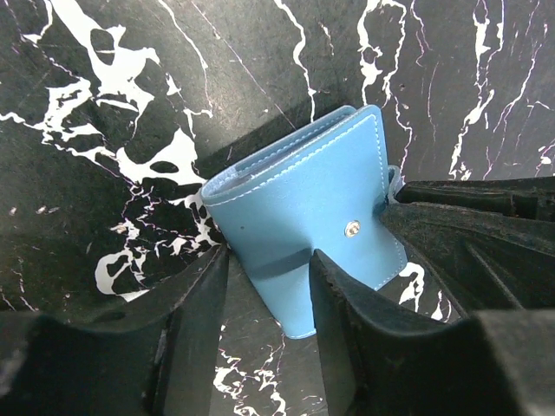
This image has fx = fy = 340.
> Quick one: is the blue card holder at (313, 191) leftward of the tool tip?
No
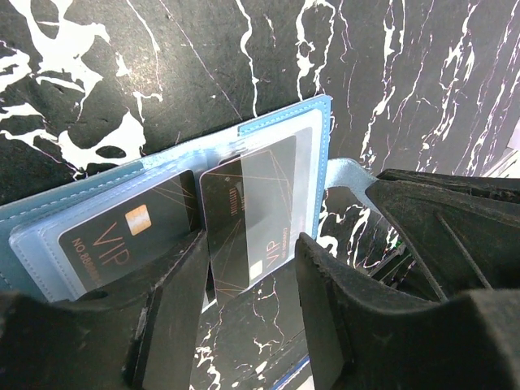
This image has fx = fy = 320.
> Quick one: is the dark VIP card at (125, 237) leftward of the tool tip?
Yes
